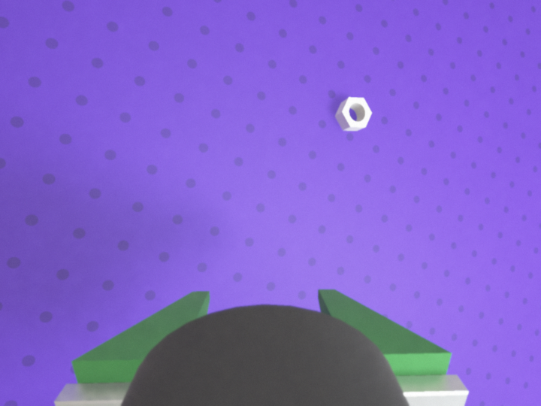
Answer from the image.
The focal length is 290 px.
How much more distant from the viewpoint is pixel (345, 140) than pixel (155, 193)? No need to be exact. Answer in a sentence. Compared with pixel (155, 193), pixel (345, 140) is farther from the lens by 4 centimeters.
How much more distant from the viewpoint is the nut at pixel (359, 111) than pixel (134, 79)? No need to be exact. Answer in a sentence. Compared with pixel (134, 79), the nut at pixel (359, 111) is farther from the lens by 4 centimeters.
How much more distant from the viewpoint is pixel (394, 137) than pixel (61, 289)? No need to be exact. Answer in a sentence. Compared with pixel (61, 289), pixel (394, 137) is farther from the lens by 6 centimeters.
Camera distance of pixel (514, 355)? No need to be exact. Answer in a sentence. Pixel (514, 355) appears at a camera distance of 24 centimeters.
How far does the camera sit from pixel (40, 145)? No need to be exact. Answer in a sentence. The scene depth at pixel (40, 145) is 15 centimeters.
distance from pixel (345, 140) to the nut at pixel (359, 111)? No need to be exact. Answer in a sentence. The Euclidean distance from pixel (345, 140) to the nut at pixel (359, 111) measures 2 centimeters.
